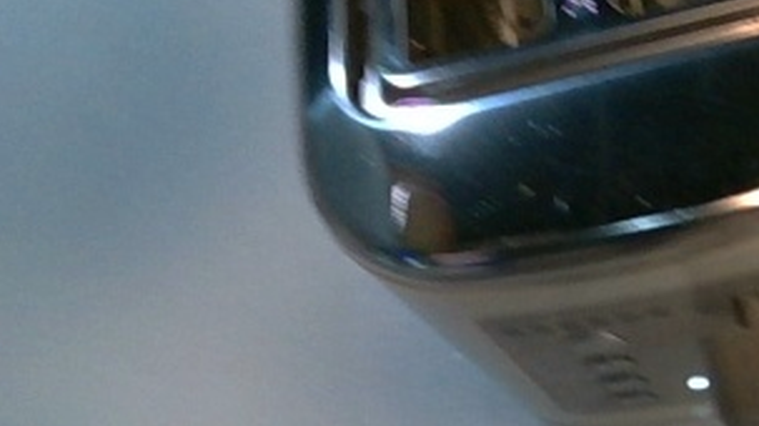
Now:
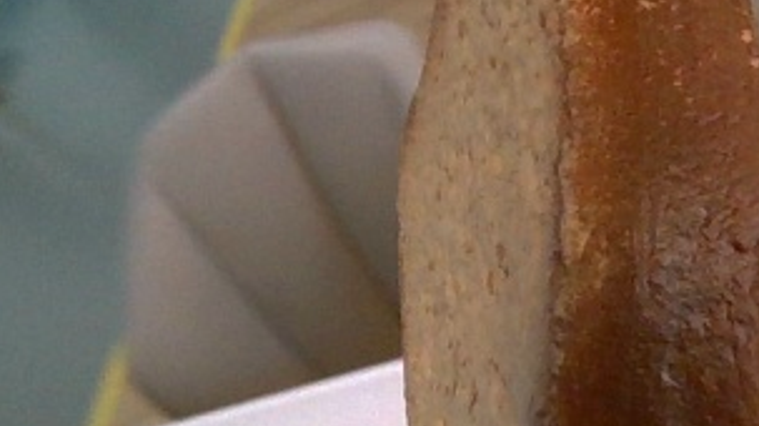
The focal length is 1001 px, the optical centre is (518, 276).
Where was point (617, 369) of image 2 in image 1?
moved
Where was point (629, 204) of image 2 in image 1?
out of view
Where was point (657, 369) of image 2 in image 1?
moved
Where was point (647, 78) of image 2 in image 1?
out of view
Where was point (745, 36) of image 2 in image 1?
out of view
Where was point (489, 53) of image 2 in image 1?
out of view
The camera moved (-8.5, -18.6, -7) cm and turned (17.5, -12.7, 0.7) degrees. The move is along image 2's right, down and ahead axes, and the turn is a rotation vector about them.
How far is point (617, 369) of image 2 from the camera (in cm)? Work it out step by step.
Match in image 1: it moved, so can't triangulate
Depth: about 7.9 cm
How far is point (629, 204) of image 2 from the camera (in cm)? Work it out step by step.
Match in image 1: out of view, so can't triangulate
Depth: about 8.0 cm
